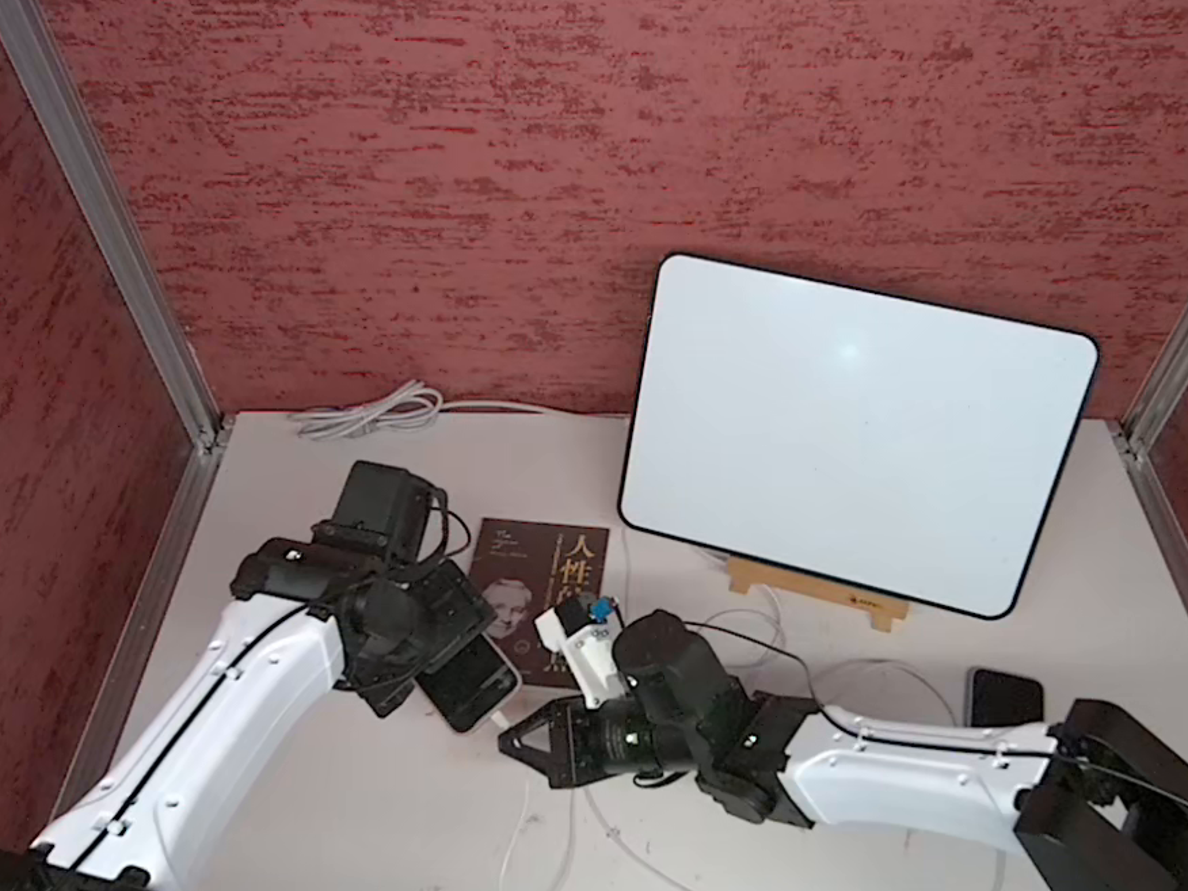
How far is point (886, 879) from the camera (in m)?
0.882
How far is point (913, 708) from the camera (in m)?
0.991
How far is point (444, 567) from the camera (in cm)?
79.2
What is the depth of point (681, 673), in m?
0.658
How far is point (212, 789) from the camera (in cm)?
47.3
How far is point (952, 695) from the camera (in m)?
0.993
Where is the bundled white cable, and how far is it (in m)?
(406, 406), 1.218 m
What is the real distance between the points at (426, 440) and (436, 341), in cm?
12.9
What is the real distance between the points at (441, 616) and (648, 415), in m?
0.356
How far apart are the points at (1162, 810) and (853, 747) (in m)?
0.168
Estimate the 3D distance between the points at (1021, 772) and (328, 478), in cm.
89.8
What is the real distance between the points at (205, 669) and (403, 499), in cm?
19.2
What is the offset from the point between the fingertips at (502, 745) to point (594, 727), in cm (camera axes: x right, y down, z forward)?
8.0, -3.1, -7.2
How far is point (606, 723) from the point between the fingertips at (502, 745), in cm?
12.1
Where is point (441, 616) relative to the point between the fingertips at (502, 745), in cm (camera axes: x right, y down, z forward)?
-3.8, -11.5, -6.8
